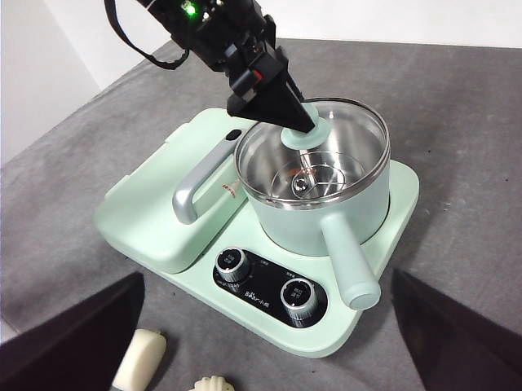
[request] From the fingertips, how far forward (along the gripper axis) is the smooth cream-white block bun at 145,350?
[reply] About 20.3 cm.
[request] Which way should the end effector shift to line up with the smooth cream-white block bun at 145,350, left or right?
[reply] Left.
[request] To get the smooth cream-white block bun at 145,350 straight ahead of the gripper, up or down in its camera view?
[reply] Down.
